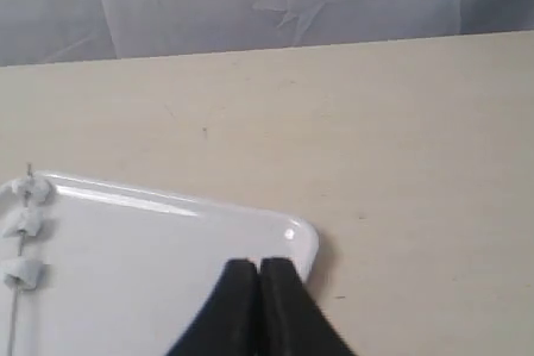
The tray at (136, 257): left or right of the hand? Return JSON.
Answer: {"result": "left"}
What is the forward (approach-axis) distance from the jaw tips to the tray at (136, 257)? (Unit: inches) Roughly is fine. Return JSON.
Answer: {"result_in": 10}
